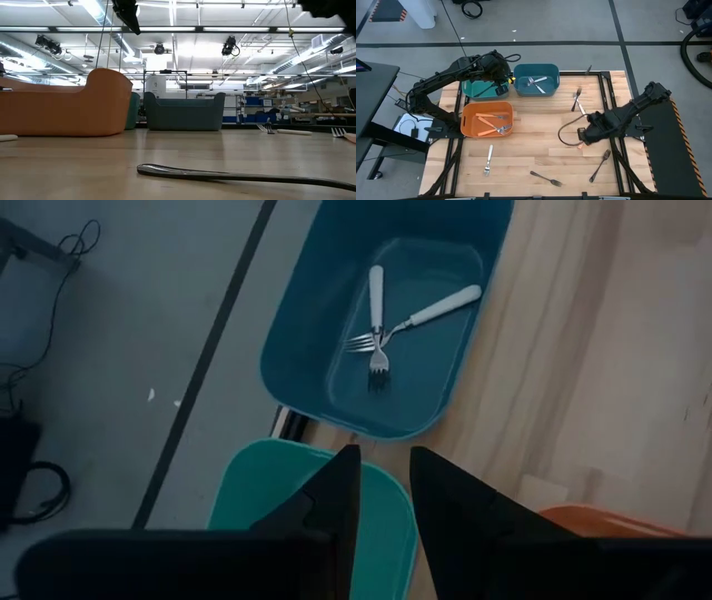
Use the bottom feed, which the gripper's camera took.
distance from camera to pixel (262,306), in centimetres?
Estimated at 159.0 centimetres.
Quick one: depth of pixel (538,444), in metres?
Its depth is about 0.363 metres.
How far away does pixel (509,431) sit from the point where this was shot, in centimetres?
I'd estimate 37.4 centimetres.
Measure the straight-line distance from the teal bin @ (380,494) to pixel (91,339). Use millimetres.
They're about 2184 millimetres apart.
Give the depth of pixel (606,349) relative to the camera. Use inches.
Roughly 14.2 inches from the viewpoint.
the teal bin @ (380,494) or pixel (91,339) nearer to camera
The closer one is the teal bin @ (380,494).
